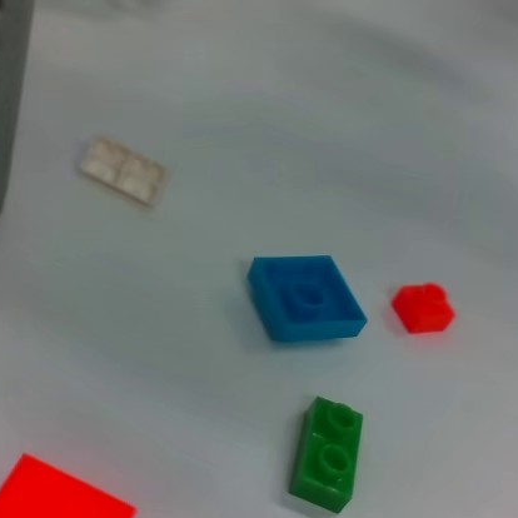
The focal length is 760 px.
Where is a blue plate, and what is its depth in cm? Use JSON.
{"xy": [305, 297], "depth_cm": 26.5}
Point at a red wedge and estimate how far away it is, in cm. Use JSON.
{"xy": [56, 516], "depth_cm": 18.1}
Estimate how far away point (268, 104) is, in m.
0.361
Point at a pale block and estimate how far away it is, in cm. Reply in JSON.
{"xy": [121, 170], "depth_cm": 29.1}
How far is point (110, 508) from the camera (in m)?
0.185
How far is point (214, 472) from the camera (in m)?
0.217
